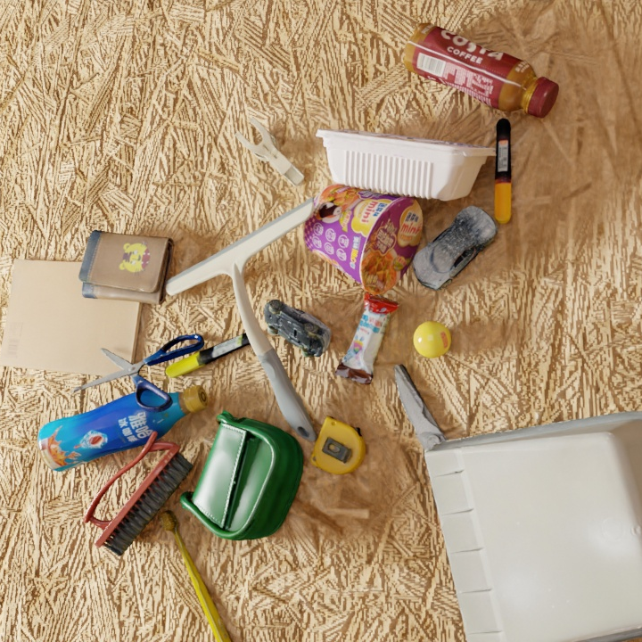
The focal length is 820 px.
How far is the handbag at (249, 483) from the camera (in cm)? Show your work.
Edge pixels: (270, 424), (219, 536)
Real size across the line of sight ≈ 13.9 cm
Apparent size = √((270 − 219)² + (536 − 424)²) = 123 px
Depth = focal length × real size ÷ apparent size = 820 × 13.9 ÷ 123 = 92.7 cm
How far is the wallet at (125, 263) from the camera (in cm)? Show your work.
Edge pixels: (82, 263), (167, 272)
Real size across the line of sight ≈ 10.8 cm
Apparent size = √((167 − 82)² + (272 − 263)²) = 85 px
Depth = focal length × real size ÷ apparent size = 820 × 10.8 ÷ 85 = 104.2 cm
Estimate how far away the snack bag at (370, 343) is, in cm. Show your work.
Edge pixels: (381, 297), (351, 380)
Real size across the line of sight ≈ 9.9 cm
Apparent size = √((381 − 351)² + (380 − 297)²) = 88 px
Depth = focal length × real size ÷ apparent size = 820 × 9.9 ÷ 88 = 92.2 cm
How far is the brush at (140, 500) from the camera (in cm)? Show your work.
Edge pixels: (178, 445), (94, 544)
Real size across the line of sight ≈ 15.1 cm
Apparent size = √((178 − 94)² + (544 − 445)²) = 130 px
Depth = focal length × real size ÷ apparent size = 820 × 15.1 ÷ 130 = 95.2 cm
